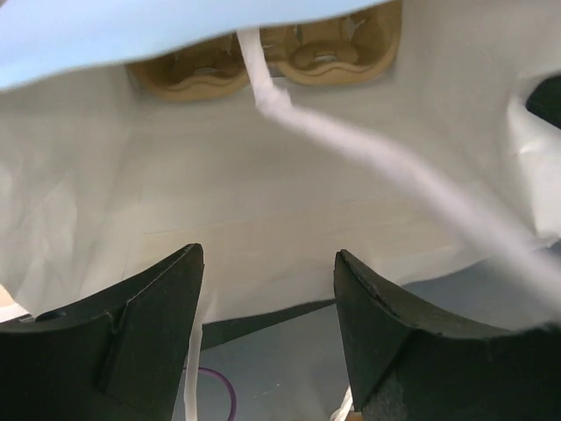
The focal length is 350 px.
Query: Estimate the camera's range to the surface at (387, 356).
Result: Approx. 73 millimetres.
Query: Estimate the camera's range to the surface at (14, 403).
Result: Approx. 50 millimetres.
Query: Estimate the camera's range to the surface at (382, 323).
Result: Approx. 77 millimetres.
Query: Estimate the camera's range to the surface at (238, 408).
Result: Approx. 567 millimetres.
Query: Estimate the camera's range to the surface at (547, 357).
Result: Approx. 34 millimetres.
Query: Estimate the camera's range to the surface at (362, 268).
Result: Approx. 114 millimetres.
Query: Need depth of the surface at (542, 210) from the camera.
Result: Approx. 146 millimetres.
